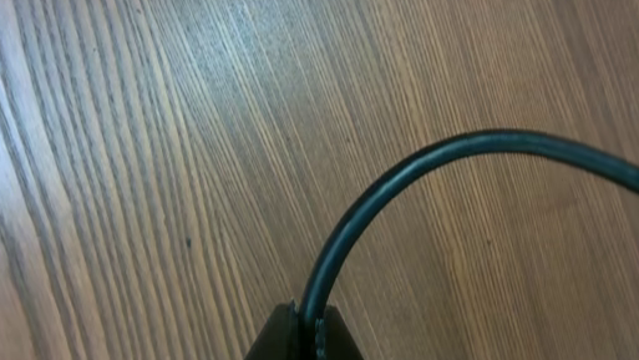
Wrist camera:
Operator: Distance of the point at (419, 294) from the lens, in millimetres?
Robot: 248 mm
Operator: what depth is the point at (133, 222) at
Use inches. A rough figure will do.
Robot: 9 in
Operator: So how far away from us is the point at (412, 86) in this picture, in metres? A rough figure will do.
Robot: 0.25 m
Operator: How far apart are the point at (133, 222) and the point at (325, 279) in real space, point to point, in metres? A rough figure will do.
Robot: 0.16 m
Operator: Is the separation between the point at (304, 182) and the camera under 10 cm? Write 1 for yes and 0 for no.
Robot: 0
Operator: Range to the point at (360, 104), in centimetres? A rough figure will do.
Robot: 24 cm
